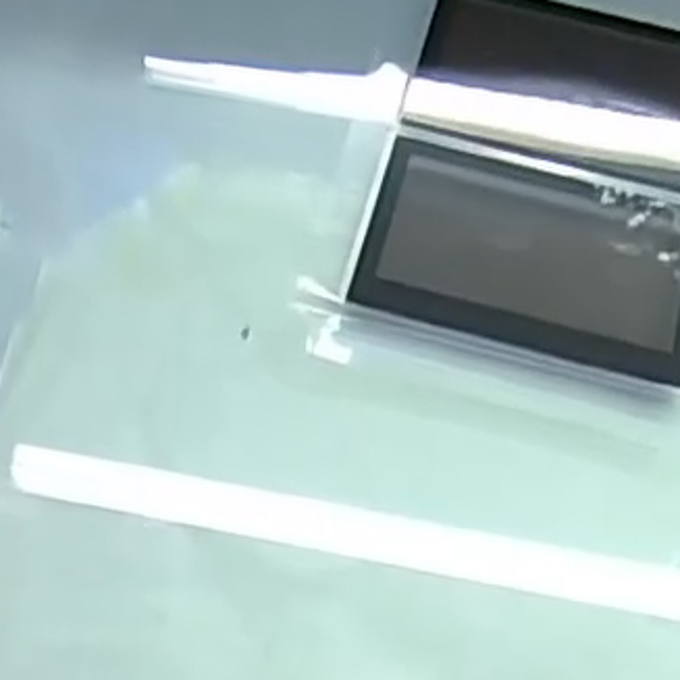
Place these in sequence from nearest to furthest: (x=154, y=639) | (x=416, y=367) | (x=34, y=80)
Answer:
(x=154, y=639) < (x=416, y=367) < (x=34, y=80)

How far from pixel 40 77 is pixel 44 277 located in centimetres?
6.7

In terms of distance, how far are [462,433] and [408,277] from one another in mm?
44

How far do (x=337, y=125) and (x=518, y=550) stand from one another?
0.12 metres

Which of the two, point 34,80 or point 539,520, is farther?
point 34,80

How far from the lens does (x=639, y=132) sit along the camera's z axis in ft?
1.12

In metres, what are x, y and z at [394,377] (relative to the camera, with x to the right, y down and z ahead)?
(0.013, 0.009, 0.303)

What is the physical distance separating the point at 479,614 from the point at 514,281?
88 mm

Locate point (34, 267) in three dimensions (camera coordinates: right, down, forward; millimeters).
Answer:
(-79, -19, 314)

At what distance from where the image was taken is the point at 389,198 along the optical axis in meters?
0.33

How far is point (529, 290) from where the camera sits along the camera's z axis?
31.6cm

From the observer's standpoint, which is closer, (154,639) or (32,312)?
(154,639)

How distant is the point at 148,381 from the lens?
30.0 cm

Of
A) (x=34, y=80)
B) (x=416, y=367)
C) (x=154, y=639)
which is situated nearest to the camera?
(x=154, y=639)

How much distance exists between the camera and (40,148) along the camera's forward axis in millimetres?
332

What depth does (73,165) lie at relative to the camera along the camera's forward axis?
13.00 inches

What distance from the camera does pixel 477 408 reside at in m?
0.30

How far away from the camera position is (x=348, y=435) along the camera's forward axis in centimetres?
29.6

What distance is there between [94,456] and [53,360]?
2.8cm

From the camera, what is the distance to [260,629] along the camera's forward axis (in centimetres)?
26.8

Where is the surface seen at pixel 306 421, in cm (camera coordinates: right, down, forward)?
(-0.8, 2.0, 29.7)

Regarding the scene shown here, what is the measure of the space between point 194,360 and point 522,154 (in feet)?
0.35

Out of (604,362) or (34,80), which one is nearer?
(604,362)
